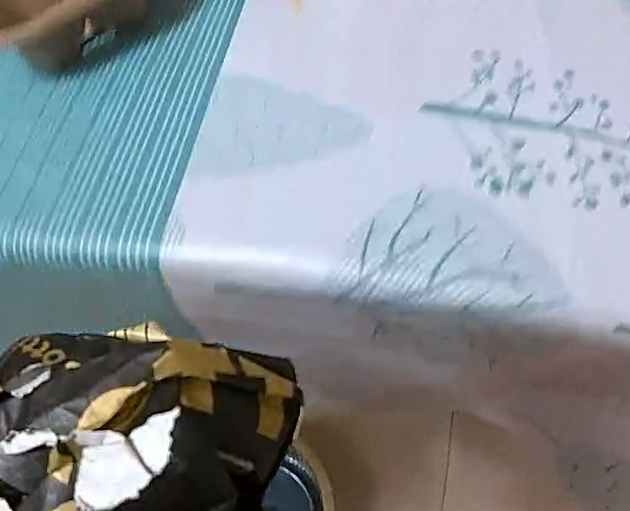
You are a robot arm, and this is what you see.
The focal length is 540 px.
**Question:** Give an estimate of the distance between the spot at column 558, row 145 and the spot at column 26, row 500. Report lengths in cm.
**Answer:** 21.9cm

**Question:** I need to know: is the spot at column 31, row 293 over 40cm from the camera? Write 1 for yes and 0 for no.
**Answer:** 0

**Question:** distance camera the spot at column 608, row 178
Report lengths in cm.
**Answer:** 19.5cm

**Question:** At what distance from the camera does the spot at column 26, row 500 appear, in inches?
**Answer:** 3.3in

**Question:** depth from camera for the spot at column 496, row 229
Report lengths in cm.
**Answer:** 18.4cm

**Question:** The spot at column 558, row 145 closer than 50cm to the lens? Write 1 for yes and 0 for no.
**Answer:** 1

